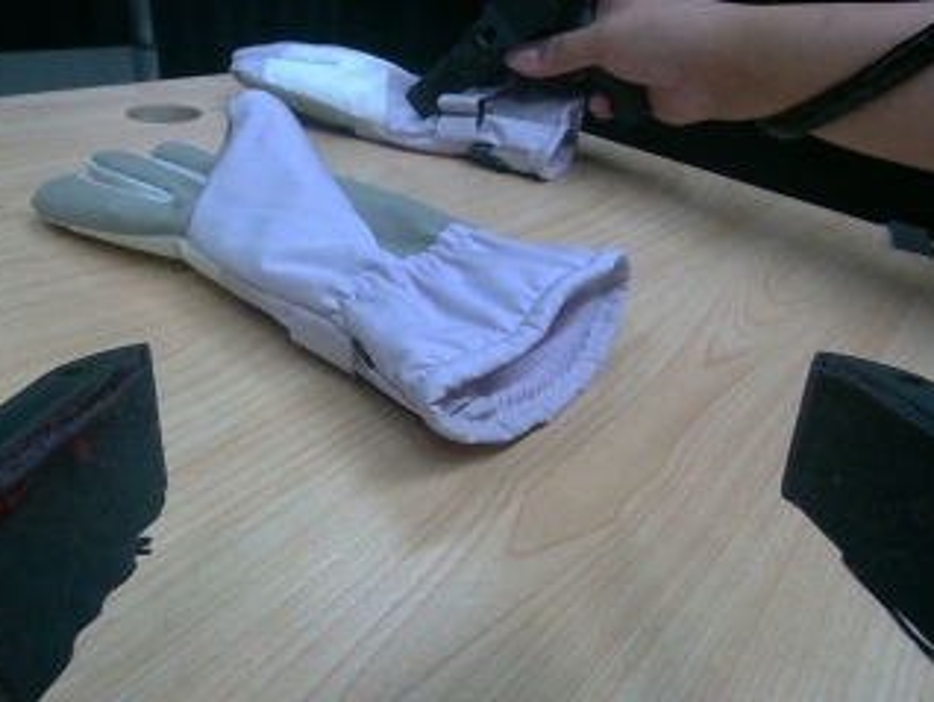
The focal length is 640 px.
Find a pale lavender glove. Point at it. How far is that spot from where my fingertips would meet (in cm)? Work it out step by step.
Where the fingertips would meet: at (468, 392), depth ≈ 11.4 cm
Pale lavender glove: at (512, 130), depth ≈ 39.4 cm
Forward = object depth − fingertip depth = 39.4 − 11.4 = 28.0 cm
Right of the fingertips ≈ 5.1 cm
Down from the fingertips ≈ -14.3 cm
Total distance = √(forward² + right² + down²) = √(28.0² + 5.1² + (-14.3)²) = 31.9 cm
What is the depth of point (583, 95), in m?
0.407
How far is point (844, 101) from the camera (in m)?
0.298
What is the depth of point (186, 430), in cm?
18.7
